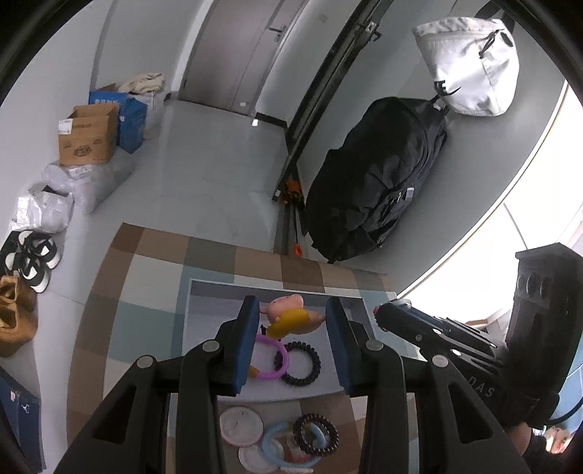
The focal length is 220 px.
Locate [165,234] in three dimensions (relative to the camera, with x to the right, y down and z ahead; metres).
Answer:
(-0.161, -0.018, 0.256)

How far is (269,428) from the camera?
0.526 feet

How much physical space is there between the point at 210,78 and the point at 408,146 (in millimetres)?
2226

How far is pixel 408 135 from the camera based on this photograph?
1.167ft

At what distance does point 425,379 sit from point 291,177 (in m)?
1.253

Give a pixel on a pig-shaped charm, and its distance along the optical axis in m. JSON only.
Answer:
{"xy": [291, 316], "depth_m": 0.120}

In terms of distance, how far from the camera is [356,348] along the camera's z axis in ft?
0.253

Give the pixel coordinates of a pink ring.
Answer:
[271,358]

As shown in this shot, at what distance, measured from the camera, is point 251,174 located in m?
1.275

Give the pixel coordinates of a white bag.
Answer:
(470,65)

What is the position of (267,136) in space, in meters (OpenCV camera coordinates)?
(-0.204, -0.994, 1.818)

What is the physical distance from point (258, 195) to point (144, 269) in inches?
39.01

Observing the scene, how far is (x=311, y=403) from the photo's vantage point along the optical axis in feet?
0.635

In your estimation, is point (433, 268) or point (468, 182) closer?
point (468, 182)

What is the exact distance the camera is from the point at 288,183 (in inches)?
46.57

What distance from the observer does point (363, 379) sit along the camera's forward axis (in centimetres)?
6.5

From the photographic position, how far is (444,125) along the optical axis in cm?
36.2

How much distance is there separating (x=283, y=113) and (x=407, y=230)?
2115 millimetres

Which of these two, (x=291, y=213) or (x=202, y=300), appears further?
(x=291, y=213)

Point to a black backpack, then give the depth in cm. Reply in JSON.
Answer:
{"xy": [371, 182], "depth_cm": 43.1}

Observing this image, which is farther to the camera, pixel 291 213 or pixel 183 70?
pixel 183 70

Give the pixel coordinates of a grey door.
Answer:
(233, 54)
